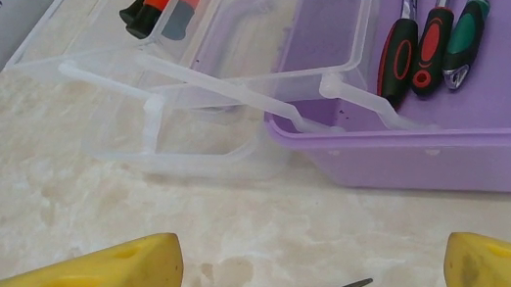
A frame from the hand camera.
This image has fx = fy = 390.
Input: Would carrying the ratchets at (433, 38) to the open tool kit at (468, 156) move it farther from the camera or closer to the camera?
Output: closer
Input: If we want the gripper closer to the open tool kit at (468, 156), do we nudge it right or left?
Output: right
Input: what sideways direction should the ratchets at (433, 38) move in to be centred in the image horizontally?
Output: left
